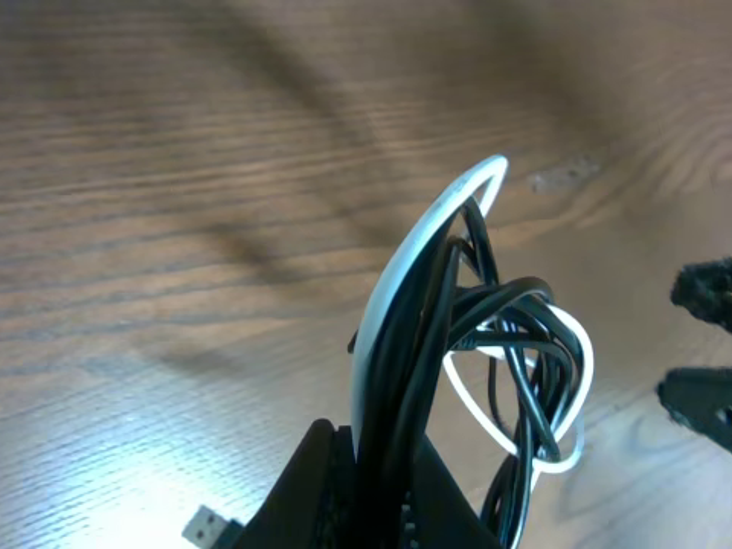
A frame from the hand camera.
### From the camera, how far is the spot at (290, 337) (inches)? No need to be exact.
11 in

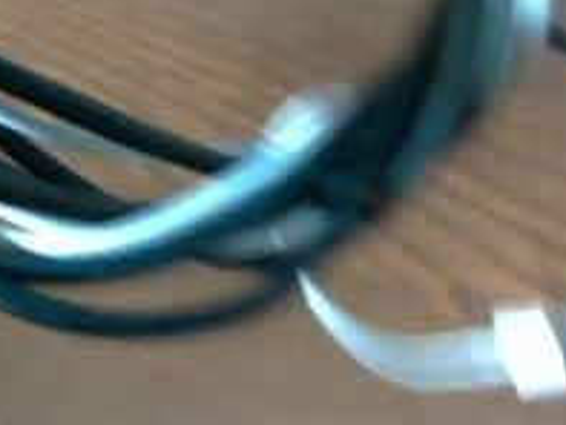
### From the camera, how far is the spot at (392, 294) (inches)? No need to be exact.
14 in

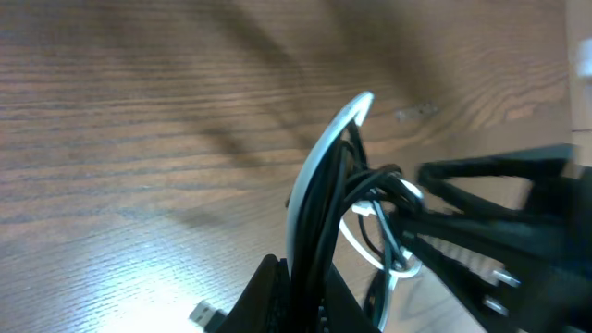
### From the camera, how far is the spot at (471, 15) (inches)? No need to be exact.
18 in

